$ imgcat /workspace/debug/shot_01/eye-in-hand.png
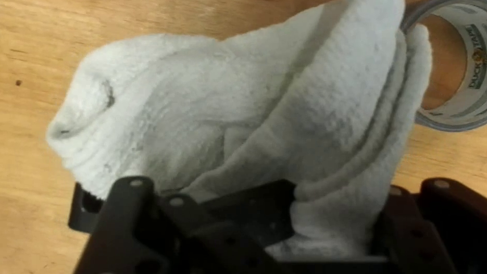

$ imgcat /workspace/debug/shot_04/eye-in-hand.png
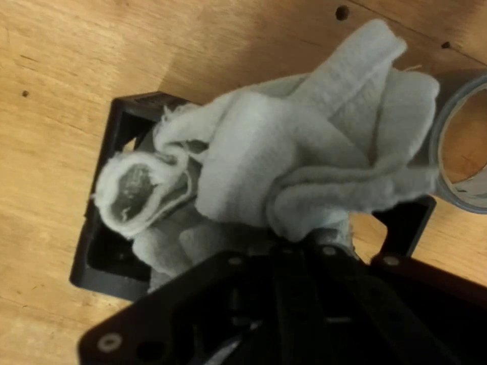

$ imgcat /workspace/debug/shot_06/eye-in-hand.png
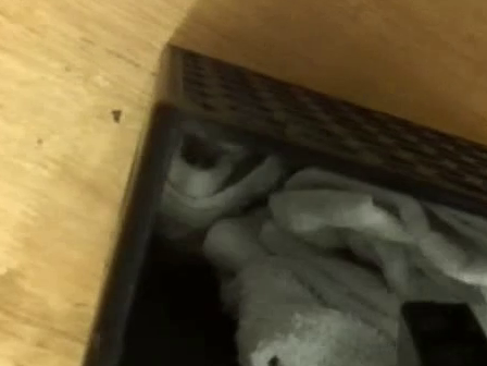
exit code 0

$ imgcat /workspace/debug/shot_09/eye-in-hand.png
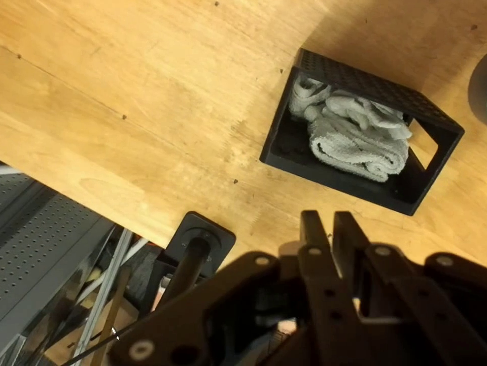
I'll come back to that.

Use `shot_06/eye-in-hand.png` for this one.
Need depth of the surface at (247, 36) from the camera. Around 27.9 cm
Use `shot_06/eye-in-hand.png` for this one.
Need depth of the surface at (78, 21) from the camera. Around 27.4 cm
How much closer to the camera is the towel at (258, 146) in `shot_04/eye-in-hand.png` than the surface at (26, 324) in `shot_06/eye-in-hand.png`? 16.9 cm
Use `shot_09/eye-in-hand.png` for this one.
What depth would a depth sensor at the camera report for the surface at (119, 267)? Around 161.3 cm
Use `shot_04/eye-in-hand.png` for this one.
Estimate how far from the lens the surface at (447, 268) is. Around 32.2 cm
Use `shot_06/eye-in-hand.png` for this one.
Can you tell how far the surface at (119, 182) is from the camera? Around 28.9 cm
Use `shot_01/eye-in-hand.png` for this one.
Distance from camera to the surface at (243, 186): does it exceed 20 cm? No
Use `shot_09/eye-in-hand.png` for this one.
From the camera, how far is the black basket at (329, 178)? Around 30.1 cm
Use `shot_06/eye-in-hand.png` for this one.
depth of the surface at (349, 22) Around 28.1 cm
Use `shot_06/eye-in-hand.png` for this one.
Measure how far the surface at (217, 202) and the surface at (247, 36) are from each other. Around 6.2 cm
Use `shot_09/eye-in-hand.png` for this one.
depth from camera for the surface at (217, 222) Around 49.7 cm
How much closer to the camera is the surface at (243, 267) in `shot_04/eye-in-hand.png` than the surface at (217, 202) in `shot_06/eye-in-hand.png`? 13.9 cm
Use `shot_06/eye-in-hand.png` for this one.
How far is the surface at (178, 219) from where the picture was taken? Around 25.9 cm
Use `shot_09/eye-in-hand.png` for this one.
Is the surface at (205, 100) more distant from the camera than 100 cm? No
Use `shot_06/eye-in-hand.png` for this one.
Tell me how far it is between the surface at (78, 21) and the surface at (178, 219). Around 7.5 cm
